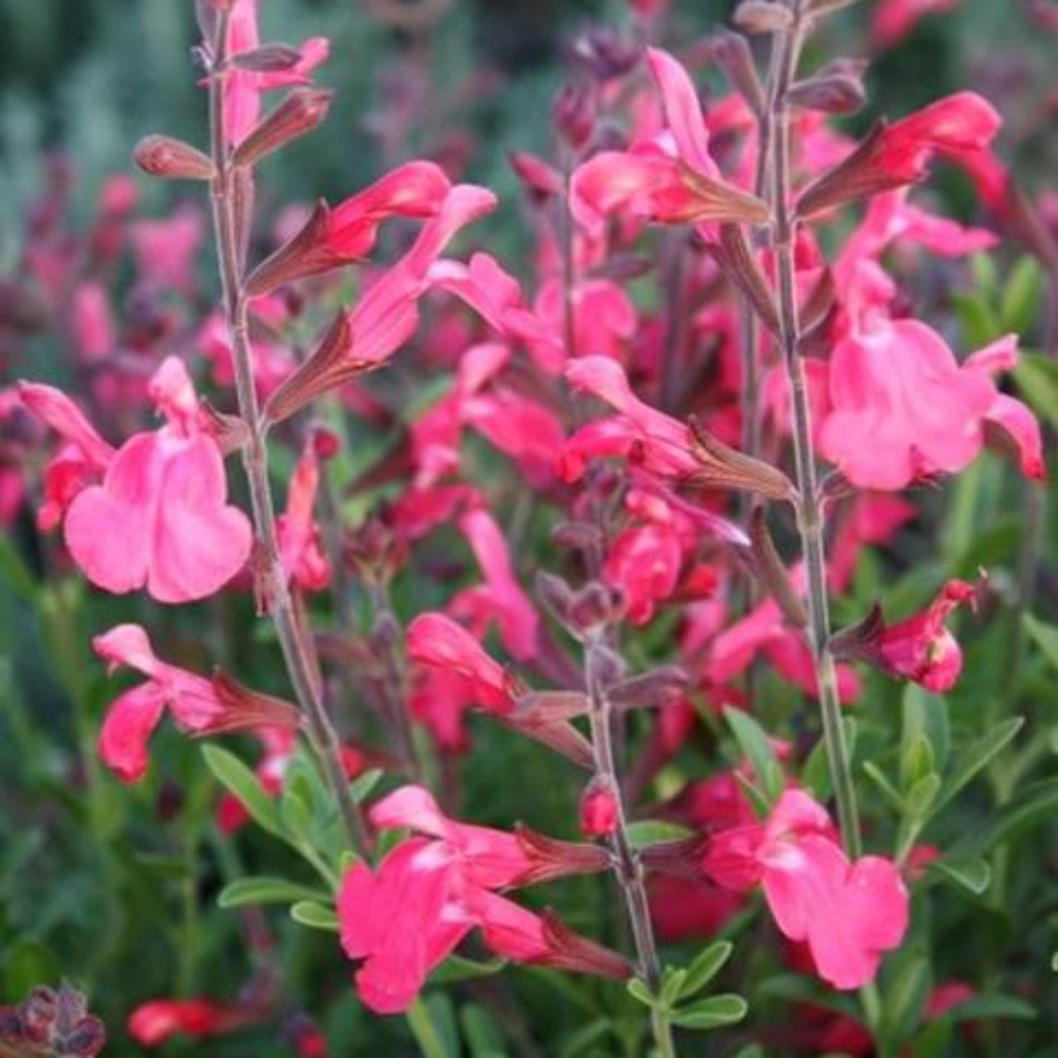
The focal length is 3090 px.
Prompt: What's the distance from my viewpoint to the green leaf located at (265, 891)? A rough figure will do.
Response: 38 cm

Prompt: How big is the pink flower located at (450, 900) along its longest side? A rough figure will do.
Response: 3 cm

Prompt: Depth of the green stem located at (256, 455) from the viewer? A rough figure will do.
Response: 34 cm

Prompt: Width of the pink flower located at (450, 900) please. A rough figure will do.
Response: 2 cm

